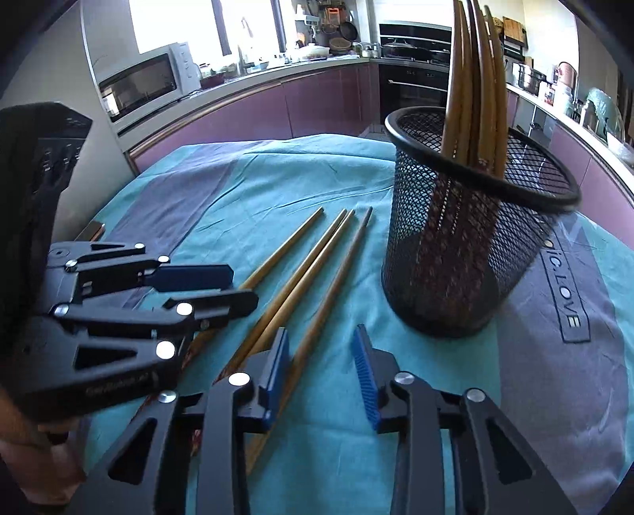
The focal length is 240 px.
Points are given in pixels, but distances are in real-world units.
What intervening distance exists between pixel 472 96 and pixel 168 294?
0.768 feet

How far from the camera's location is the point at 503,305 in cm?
12.5

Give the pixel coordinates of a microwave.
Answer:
(146, 82)

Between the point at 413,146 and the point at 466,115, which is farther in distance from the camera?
the point at 466,115

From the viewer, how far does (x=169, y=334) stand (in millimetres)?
81

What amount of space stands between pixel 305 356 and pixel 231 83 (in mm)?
855

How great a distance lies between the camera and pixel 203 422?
0.206ft

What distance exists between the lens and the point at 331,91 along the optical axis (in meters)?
1.162

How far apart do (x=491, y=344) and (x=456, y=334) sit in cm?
2.6

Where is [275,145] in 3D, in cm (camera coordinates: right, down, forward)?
(-5.4, -16.0, 26.7)

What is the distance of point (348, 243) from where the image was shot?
16.9 cm

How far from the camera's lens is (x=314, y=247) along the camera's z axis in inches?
6.71

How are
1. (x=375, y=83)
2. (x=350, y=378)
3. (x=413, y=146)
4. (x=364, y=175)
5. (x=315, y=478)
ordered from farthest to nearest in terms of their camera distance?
1. (x=375, y=83)
2. (x=364, y=175)
3. (x=350, y=378)
4. (x=315, y=478)
5. (x=413, y=146)

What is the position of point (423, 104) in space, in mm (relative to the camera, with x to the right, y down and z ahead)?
(887, -1455, 1553)

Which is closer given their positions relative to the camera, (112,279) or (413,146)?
(413,146)

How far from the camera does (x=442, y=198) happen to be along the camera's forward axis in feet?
0.237

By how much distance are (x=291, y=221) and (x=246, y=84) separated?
798mm

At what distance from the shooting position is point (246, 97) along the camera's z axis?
2.168ft
